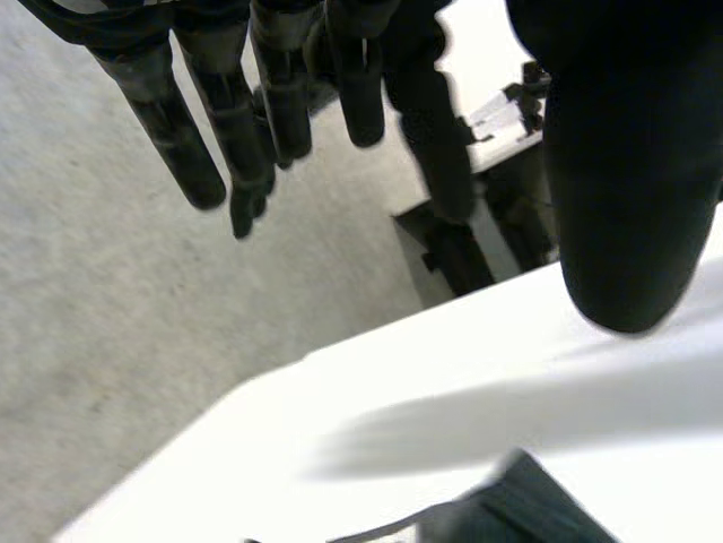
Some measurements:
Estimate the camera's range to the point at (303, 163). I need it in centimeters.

129.2cm

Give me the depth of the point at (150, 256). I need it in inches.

30.5in

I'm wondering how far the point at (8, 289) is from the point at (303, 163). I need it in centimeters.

84.1cm

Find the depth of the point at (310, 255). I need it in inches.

45.5in

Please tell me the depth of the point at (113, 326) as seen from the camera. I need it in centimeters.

67.8cm

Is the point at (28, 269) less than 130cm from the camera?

yep

